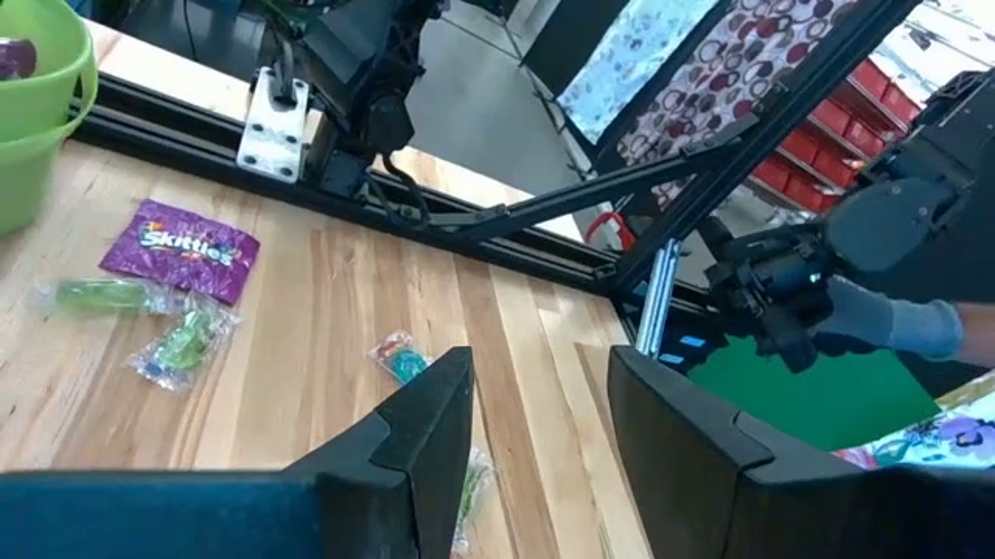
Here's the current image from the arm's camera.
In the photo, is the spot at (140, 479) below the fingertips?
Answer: Yes.
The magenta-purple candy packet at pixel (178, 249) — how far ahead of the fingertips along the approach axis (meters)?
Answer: About 0.245 meters.
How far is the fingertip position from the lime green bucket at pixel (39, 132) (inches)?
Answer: I'd put it at 12.5 inches.
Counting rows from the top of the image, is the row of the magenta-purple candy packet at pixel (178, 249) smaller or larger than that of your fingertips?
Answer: The row number is smaller for the magenta-purple candy packet at pixel (178, 249).
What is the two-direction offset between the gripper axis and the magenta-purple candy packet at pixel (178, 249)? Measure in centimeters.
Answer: It's 24.0 centimeters left and 4.3 centimeters down.
